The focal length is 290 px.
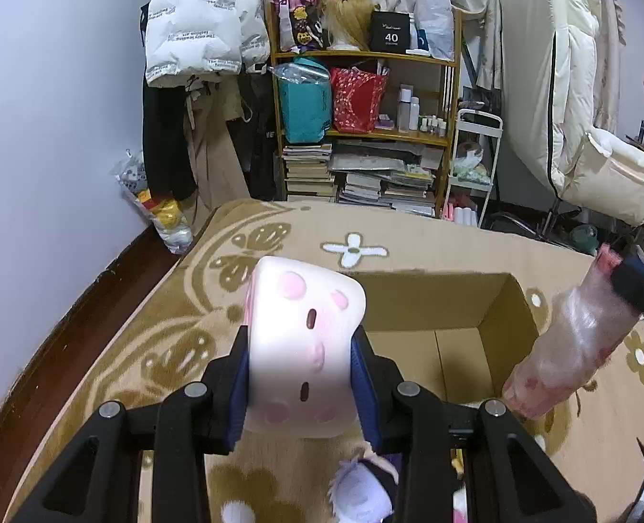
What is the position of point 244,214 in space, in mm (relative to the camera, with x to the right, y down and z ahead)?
(-170, -104, 630)

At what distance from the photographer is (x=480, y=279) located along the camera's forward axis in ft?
0.970

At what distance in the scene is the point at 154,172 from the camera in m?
0.919

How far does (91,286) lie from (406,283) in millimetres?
1173

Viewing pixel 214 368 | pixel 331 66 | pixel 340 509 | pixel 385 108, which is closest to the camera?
pixel 214 368

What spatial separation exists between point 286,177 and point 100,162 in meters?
0.765

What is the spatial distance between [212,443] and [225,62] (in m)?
0.898

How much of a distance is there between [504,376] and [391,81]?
3.910ft

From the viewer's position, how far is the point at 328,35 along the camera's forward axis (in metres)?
0.876

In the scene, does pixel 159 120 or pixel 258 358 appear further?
pixel 159 120

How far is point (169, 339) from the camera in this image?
0.361m

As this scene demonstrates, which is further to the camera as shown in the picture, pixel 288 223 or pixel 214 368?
pixel 288 223

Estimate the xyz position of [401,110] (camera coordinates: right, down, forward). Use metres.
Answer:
(0.326, -0.596, 1.037)

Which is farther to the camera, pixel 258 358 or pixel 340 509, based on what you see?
pixel 340 509

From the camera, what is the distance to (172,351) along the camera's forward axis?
33.9 centimetres

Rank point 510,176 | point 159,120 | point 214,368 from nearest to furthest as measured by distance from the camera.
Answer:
1. point 214,368
2. point 159,120
3. point 510,176

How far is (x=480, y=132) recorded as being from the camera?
2.987 ft

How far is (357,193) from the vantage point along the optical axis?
47.68 inches

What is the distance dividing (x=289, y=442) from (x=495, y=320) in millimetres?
281

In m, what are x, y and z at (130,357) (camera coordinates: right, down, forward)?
(-0.267, 0.137, 0.336)

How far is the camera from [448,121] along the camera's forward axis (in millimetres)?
979

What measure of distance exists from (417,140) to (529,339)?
0.963m

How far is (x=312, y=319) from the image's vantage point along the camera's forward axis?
0.105 metres
